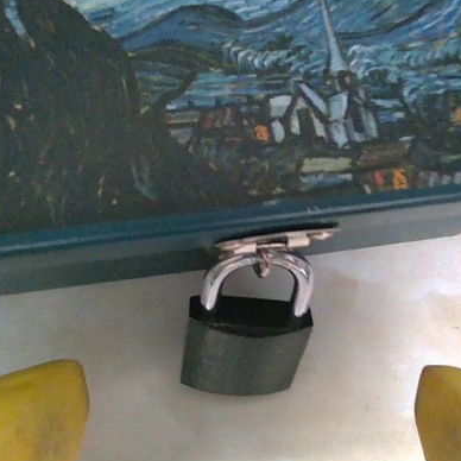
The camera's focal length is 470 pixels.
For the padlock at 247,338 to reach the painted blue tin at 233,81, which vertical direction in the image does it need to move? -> Up
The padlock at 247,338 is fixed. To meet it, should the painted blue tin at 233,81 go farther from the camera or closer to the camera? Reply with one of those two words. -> Farther
